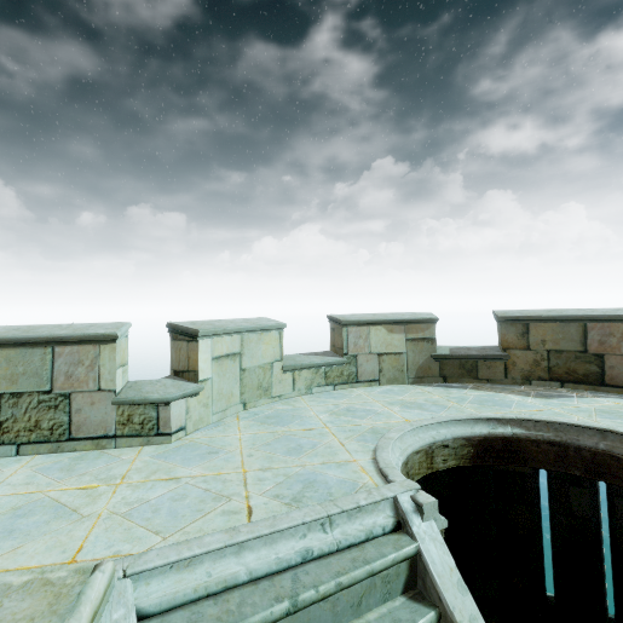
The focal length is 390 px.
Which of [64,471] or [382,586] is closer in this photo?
[382,586]

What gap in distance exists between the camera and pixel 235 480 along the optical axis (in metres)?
3.96

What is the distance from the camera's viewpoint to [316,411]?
649 centimetres

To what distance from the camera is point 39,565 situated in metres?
2.67

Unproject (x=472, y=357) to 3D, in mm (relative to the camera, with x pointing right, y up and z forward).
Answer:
(3409, -980, 8498)

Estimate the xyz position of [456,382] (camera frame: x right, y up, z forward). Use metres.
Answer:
(3.10, -1.54, 8.61)

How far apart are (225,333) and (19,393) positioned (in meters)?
2.75

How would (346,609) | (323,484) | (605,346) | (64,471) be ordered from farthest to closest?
1. (605,346)
2. (64,471)
3. (323,484)
4. (346,609)

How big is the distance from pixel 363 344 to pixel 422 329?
1.37m

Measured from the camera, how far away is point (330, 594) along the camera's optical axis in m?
2.74

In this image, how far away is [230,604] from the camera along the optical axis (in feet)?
8.41

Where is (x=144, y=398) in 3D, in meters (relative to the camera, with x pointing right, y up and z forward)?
(-2.14, -1.12, 4.92)

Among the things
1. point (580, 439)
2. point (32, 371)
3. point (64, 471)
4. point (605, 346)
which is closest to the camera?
point (64, 471)

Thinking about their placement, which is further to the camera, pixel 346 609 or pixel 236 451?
pixel 236 451

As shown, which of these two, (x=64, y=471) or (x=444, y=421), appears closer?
(x=64, y=471)

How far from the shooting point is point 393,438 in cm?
497

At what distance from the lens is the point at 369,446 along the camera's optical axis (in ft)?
15.9

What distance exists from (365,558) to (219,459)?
211 centimetres

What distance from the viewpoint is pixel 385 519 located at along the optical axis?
3.37 meters

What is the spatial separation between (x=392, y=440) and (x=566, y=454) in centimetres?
254

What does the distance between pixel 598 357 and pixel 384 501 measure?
6323 millimetres

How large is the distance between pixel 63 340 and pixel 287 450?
3.08 meters

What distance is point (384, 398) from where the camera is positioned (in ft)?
24.1
